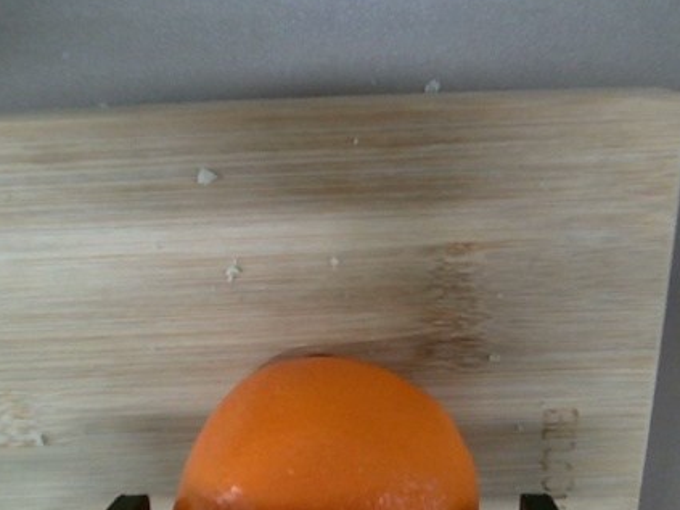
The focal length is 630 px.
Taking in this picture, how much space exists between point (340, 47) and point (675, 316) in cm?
11.9

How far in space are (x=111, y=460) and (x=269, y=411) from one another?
7.1 centimetres

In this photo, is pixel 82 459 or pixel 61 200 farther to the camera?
pixel 82 459

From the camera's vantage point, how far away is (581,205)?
5.91 inches

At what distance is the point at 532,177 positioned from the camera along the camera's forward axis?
14.9cm

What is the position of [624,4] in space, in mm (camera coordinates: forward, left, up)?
(147, -68, 60)

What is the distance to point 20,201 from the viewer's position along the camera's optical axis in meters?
0.158

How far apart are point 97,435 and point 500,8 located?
157 millimetres

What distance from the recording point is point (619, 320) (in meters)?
0.159

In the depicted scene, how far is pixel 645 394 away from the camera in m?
0.166

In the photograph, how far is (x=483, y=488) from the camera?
0.586 feet

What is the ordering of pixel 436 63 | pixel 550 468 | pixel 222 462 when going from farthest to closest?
pixel 550 468 > pixel 436 63 > pixel 222 462

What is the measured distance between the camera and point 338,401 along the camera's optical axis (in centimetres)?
13.8

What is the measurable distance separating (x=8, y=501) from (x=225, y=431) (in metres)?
0.094

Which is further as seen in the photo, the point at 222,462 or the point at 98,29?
the point at 98,29

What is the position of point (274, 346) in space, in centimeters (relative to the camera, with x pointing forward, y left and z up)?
(16.7, 1.7, -2.4)

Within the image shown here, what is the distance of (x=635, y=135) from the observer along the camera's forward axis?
0.144m

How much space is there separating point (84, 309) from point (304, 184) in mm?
68

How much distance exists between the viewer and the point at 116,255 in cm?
16.1

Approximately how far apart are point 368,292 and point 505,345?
1.55 inches

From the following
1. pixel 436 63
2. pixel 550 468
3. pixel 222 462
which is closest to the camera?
pixel 222 462

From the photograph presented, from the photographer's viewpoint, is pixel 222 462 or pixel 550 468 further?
pixel 550 468

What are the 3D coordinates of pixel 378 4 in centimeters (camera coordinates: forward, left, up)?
(15.0, -0.9, 6.0)
